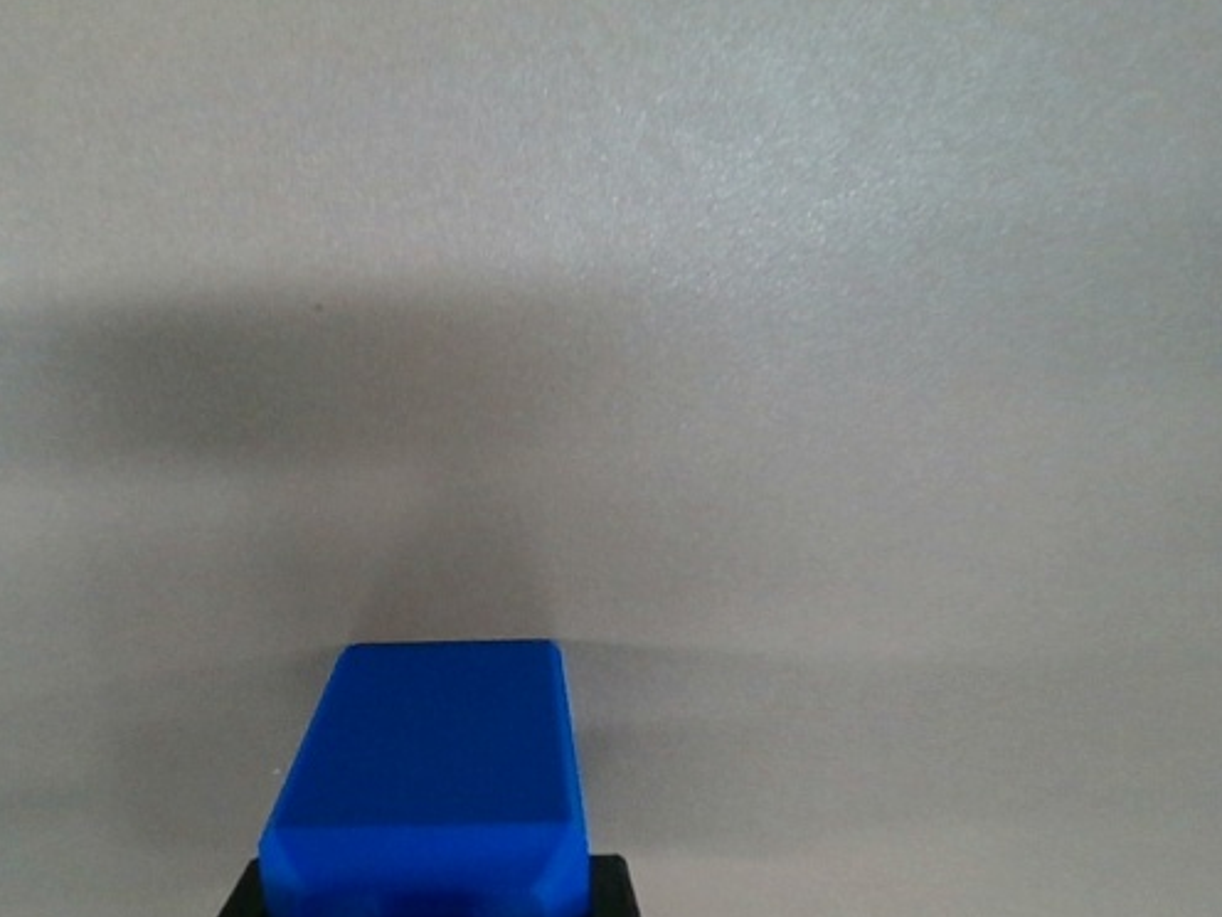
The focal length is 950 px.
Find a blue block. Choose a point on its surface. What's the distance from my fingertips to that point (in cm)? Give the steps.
Where the fingertips would meet: at (444, 880), depth ~ 15.5 cm
Blue block: at (424, 849), depth ~ 12.7 cm
Ahead = object depth - fingertip depth = 12.7 - 15.5 = -2.8 cm
Right of the fingertips ~ -0.1 cm
Down from the fingertips ~ -1.4 cm
Straight-line distance = sqrt(ahead**2 + right**2 + down**2) = sqrt((-2.8)**2 + (-0.1)**2 + (-1.4)**2) = 3.1 cm
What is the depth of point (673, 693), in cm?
20.1
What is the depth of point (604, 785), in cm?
20.8
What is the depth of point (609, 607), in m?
0.196
